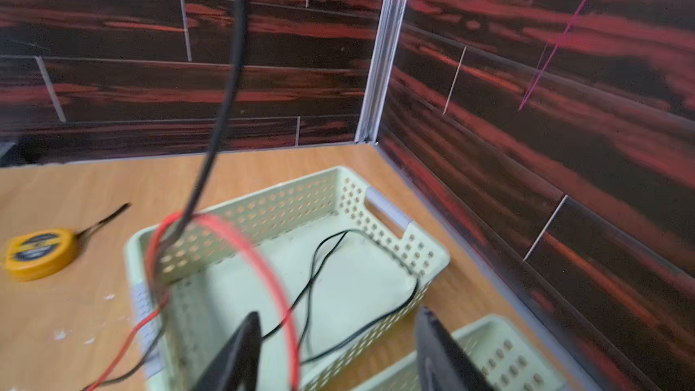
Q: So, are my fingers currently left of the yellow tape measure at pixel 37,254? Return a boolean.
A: false
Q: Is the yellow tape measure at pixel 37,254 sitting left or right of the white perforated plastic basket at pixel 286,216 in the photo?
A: left
